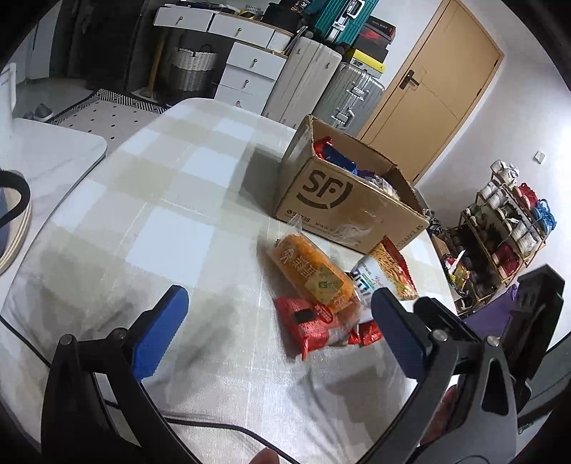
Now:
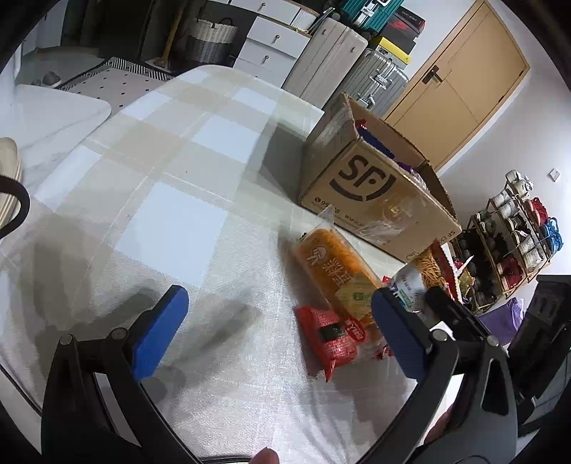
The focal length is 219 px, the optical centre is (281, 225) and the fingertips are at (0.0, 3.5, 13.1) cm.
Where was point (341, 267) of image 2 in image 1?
[306, 263]
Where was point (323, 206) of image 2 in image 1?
[293, 216]
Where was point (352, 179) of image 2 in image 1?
[314, 191]
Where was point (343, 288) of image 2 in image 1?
[310, 279]
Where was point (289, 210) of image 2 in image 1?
[266, 223]
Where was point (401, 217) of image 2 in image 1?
[366, 219]
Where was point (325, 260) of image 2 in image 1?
[294, 258]
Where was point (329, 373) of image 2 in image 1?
[304, 350]
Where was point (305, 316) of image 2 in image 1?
[282, 304]
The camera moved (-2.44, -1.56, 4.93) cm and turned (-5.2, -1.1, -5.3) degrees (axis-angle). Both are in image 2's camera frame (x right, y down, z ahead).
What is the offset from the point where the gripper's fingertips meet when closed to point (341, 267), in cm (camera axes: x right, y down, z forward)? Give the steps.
Match in image 1: (306, 263)
Lens distortion: small
Without the rotation = (306, 263) rotated by (5.2, 1.1, 5.3) degrees = (307, 245)
Disparity in x = 307 − 341 = -34 px
Pixels from centre = 307 − 281 = 26 px
Depth = (focal length × move right − pixels from centre × move ahead) ÷ disparity = (219 × (-2.44) − 26 × 4.93) ÷ (-34) = (-534.36 − 128.18) ÷ (-34) = -662.54 ÷ (-34) = 19.5 cm
Right of the camera ≈ 5.5 cm
Down from the camera ≈ 4.0 cm
From the fingertips = (right, down, depth) − fingertips = (5.5, 4.0, 19.5) − (0.0, 3.5, 13.1) = (5.5, 0.5, 6.4) cm
Would the fingertips close on that exact spot? no
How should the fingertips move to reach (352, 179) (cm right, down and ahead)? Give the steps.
Match in image 1: (314, 191)
Lens distortion: too large to triangulate
Depth by eye ≈ 23.4 cm
Right of the camera ≈ 8.0 cm
Down from the camera ≈ -5.1 cm
From the fingertips = (right, down, depth) − fingertips = (8.0, -5.1, 23.4) − (0.0, 3.5, 13.1) = (8.0, -8.6, 10.3) cm
Would the fingertips close on that exact spot? no
